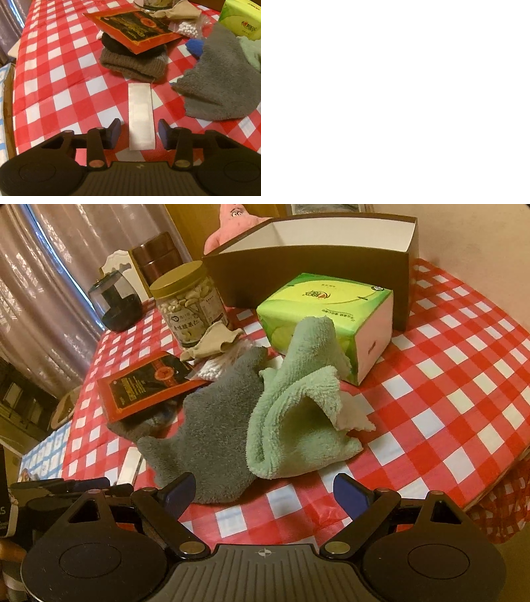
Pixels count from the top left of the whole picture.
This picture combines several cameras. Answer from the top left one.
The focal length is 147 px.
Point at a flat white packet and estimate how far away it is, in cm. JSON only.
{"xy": [141, 115], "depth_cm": 17.8}
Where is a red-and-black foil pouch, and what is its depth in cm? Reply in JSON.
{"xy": [134, 30], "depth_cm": 19.5}
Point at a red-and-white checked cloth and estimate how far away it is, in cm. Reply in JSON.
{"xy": [51, 71], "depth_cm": 21.6}
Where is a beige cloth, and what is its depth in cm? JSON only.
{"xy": [179, 11], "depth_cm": 25.4}
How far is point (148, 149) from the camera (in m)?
0.158
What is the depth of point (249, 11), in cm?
20.3
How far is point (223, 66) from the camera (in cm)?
17.7
